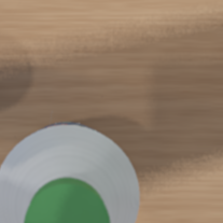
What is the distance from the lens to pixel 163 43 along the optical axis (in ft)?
0.89

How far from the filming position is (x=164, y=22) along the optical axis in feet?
0.89

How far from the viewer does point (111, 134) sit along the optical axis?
0.873ft

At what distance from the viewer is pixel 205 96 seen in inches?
10.82

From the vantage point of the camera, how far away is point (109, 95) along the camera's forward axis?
0.873 ft

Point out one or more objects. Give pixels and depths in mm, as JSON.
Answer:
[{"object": "bottle", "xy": [67, 203], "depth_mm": 121}]
